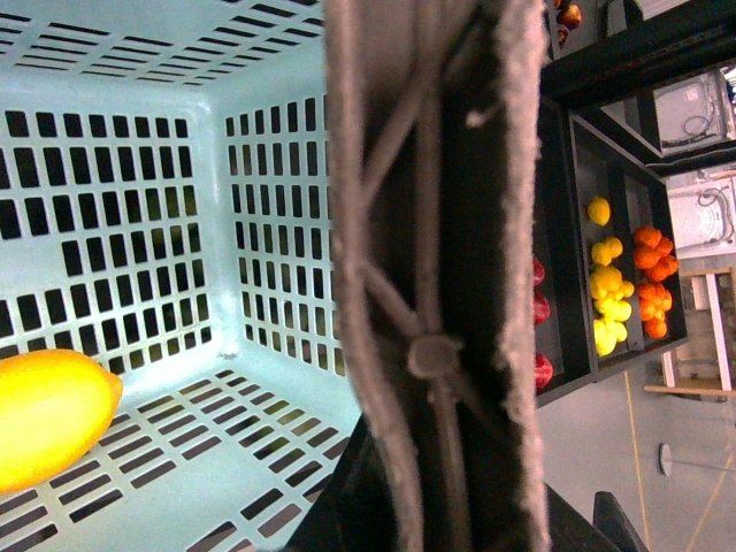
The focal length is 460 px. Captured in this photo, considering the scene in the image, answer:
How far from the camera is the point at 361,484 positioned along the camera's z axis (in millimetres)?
62

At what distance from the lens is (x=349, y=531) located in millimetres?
54

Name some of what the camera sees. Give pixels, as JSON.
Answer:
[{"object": "handle", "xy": [426, 173]}]

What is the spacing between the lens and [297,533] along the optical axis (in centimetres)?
5.5

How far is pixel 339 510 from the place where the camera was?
58 mm
